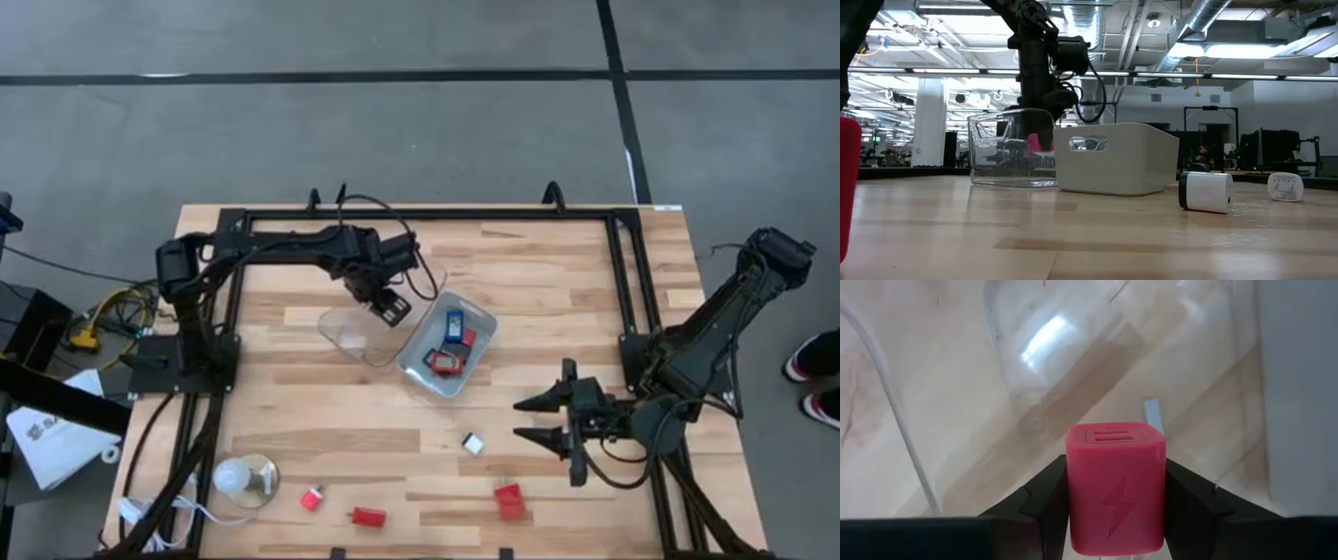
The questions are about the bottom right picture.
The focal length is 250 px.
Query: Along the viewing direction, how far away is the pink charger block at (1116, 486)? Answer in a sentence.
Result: It's about 8.1 cm away.
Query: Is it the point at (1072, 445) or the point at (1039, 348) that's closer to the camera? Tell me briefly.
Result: The point at (1072, 445), it seems.
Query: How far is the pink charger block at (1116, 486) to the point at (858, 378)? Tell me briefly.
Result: About 17.0 cm apart.
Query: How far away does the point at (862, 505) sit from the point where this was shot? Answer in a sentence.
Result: The depth is 16.7 cm.
